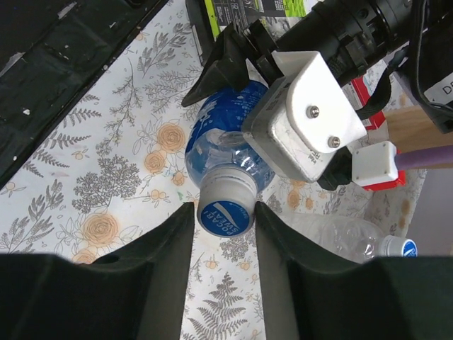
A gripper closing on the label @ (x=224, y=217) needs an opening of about 2.5cm.
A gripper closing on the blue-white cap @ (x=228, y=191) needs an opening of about 2.8cm.
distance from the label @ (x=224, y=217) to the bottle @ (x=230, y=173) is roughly 2.3cm
